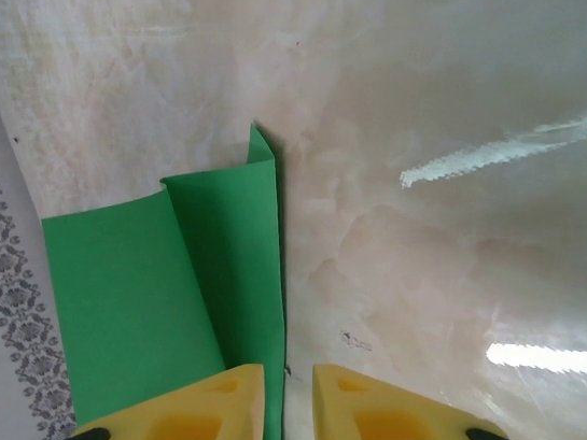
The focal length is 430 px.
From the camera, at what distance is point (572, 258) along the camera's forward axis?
0.288 ft

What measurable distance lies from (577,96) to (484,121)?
1.8cm

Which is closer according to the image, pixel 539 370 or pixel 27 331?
pixel 539 370

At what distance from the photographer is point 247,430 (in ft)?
0.214

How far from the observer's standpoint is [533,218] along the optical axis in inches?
3.60

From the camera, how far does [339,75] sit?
12.1 centimetres

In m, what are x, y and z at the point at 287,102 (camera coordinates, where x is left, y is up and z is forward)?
(0.002, 0.039, 0.140)

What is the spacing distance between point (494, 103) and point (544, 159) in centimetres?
1.6

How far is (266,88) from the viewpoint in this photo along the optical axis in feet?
0.481

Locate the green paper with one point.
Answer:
(158, 285)

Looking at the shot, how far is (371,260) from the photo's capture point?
13.2 centimetres

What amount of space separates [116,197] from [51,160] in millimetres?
205

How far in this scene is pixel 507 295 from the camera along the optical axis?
0.330 feet

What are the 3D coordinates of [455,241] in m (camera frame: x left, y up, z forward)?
(-0.041, -0.005, 0.108)

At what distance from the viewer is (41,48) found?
0.353m

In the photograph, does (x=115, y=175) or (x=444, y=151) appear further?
(x=115, y=175)

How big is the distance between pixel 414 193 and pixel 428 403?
5.7 cm
